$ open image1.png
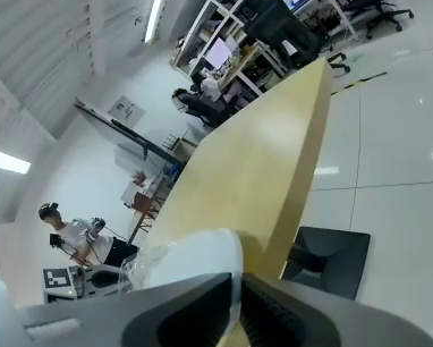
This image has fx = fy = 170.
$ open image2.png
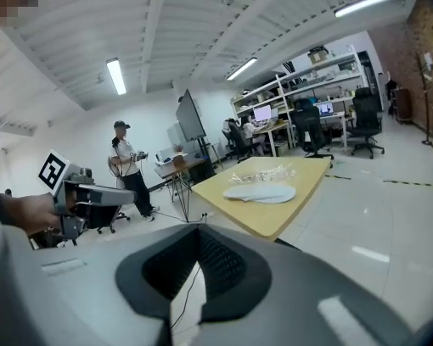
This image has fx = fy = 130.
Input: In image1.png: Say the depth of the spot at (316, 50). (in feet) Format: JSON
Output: {"value_ft": 4.1}
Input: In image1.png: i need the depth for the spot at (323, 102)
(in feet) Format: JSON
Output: {"value_ft": 0.7}
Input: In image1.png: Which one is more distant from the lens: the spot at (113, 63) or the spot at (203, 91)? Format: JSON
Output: {"value": "spot at (113, 63)"}
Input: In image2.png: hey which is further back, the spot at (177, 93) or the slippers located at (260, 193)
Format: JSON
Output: {"value": "spot at (177, 93)"}
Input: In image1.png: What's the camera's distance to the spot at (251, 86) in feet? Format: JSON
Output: {"value_ft": 7.6}
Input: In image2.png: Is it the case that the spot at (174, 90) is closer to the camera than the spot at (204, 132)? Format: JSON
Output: {"value": false}
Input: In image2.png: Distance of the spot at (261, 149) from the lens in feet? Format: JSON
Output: {"value_ft": 10.7}
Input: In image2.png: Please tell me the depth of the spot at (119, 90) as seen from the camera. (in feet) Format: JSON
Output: {"value_ft": 5.8}
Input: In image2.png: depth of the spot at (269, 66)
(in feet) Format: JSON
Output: {"value_ft": 9.9}
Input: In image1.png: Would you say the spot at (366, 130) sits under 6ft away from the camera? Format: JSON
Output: {"value": true}
